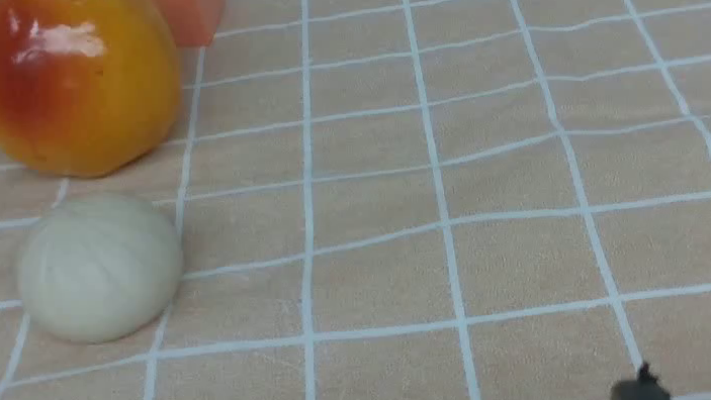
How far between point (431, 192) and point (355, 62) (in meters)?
0.096

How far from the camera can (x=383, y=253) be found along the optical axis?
0.311m

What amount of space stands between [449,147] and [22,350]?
0.547 ft

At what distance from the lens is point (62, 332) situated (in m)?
0.292

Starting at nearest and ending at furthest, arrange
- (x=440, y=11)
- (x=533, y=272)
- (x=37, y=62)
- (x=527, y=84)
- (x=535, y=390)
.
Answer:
(x=535, y=390), (x=533, y=272), (x=37, y=62), (x=527, y=84), (x=440, y=11)

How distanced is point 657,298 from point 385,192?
104 millimetres

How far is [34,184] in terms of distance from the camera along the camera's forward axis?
0.371m

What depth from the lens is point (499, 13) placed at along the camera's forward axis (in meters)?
0.414

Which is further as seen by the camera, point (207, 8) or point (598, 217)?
point (207, 8)

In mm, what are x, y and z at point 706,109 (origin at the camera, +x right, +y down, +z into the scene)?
(133, -34, 346)

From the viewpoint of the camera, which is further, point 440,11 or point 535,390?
point 440,11

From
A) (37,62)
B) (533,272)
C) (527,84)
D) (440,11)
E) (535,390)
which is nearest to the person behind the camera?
(535,390)

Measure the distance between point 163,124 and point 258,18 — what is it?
0.104 meters

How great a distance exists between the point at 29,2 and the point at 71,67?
0.083ft

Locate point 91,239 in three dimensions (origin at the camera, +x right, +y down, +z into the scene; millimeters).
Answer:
(-83, 13, 293)

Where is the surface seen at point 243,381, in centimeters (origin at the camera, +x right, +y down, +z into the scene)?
(-3.4, 5.5, 27.9)

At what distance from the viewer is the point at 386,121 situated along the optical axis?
367 millimetres

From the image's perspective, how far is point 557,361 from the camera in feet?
0.884

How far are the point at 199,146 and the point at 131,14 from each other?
0.198ft

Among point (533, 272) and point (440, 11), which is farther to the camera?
point (440, 11)

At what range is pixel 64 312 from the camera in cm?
28.7

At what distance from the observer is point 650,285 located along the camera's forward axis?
28.5cm

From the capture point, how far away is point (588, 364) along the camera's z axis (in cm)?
26.7
